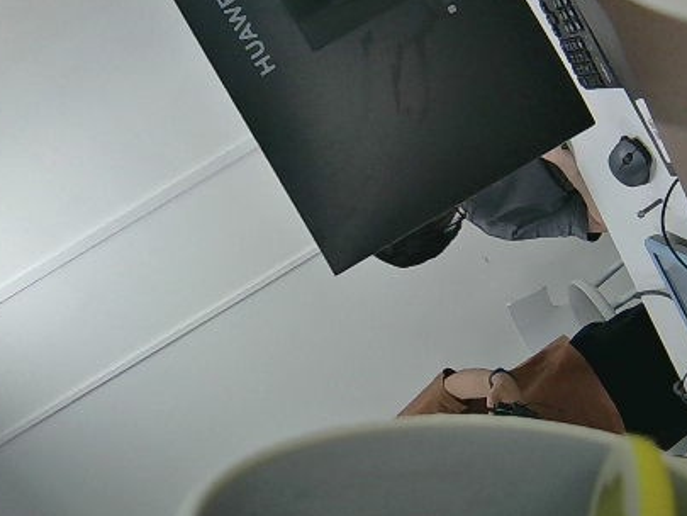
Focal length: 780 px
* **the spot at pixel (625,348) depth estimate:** 2.01 metres.
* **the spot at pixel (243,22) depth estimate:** 0.82 metres.
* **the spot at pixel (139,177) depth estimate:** 2.62 metres.
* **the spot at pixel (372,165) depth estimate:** 0.81 metres.
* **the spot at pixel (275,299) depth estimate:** 2.79 metres.
